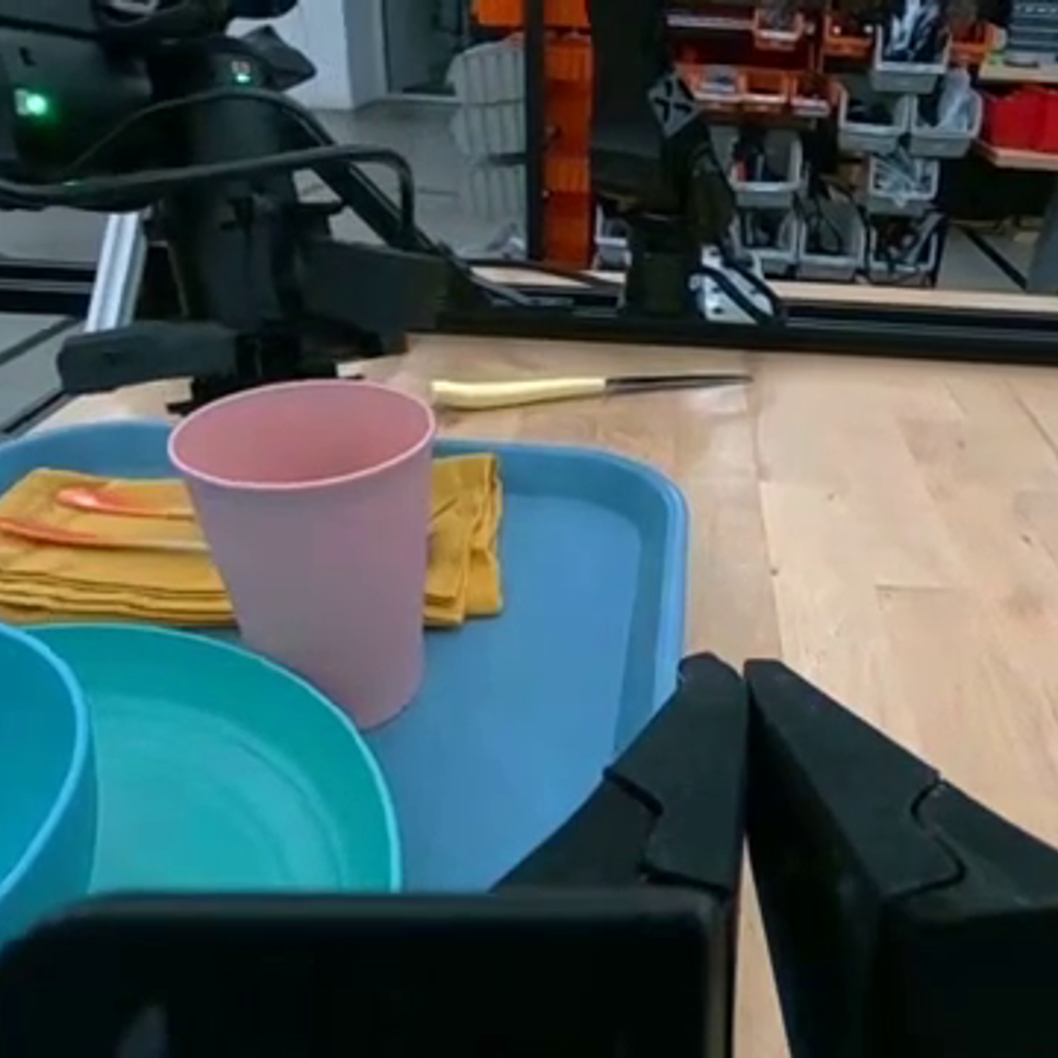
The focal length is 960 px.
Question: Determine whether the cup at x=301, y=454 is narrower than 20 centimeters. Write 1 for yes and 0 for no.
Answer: 1

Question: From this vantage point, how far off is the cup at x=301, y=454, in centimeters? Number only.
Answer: 35.4

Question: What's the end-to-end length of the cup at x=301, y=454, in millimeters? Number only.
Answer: 104

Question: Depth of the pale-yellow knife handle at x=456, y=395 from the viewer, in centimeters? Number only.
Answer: 60.8

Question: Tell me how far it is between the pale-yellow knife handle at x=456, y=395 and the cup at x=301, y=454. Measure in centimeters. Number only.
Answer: 26.1

